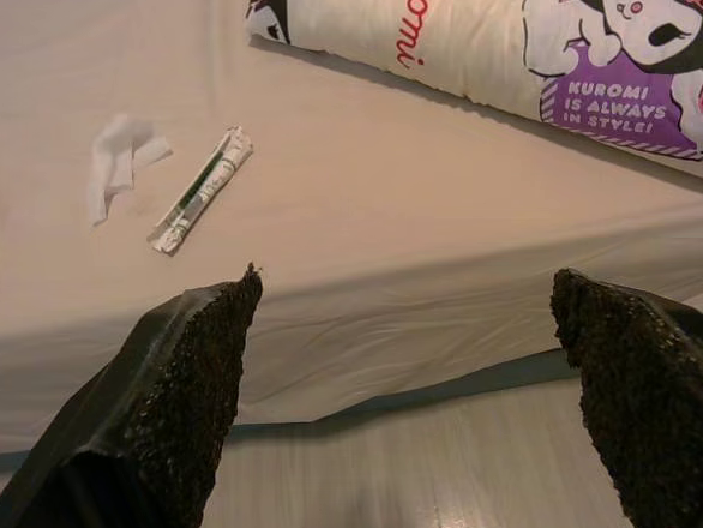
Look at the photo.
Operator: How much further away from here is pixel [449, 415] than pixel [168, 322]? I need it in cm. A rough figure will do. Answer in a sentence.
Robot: The front-to-back separation from pixel [168, 322] back to pixel [449, 415] is 70 cm.
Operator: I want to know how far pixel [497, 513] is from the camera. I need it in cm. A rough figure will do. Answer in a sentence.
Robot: The distance between the camera and pixel [497, 513] comes out to 69 cm.
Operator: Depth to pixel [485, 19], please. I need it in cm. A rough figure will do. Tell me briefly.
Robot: Pixel [485, 19] is at a depth of 41 cm.
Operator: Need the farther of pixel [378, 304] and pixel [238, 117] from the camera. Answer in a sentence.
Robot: Of the two, pixel [378, 304] and pixel [238, 117], the farther is pixel [238, 117].
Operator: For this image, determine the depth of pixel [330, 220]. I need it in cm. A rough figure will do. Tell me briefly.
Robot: Pixel [330, 220] has a depth from the camera of 44 cm.
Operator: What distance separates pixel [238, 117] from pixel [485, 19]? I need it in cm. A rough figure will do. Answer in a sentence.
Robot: The vector from pixel [238, 117] to pixel [485, 19] has a length of 27 cm.
